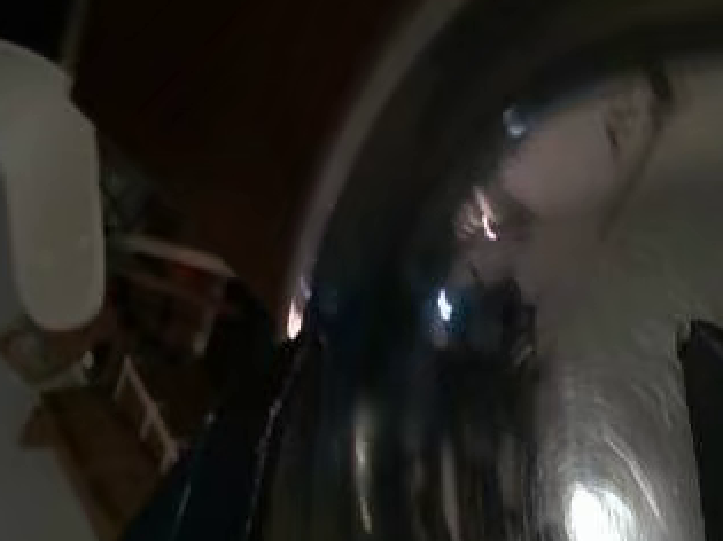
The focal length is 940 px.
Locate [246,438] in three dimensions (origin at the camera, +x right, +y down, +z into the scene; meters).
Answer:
(-0.011, 0.016, 0.089)

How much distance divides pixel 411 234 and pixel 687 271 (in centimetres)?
4.9

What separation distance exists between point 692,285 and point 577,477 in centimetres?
3.8

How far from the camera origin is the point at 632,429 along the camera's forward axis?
15.1cm

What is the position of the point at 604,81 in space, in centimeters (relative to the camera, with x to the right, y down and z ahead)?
(4.0, -3.1, 15.1)

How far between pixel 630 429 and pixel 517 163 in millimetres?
49

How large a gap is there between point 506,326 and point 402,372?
0.02m

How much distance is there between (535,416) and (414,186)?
4.6cm

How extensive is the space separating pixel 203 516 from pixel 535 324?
0.310ft

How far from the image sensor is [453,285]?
0.553 feet

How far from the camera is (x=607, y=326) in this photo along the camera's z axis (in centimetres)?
15.5

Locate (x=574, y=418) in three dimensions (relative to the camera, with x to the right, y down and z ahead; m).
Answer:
(0.036, 0.025, 0.158)

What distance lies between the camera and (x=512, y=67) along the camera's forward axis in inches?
6.25

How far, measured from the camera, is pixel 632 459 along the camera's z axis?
0.493ft

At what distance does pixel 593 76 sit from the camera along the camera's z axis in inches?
5.98

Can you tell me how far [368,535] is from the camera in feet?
0.51

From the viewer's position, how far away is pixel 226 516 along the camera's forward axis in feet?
0.26

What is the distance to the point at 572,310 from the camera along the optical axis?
0.16 m
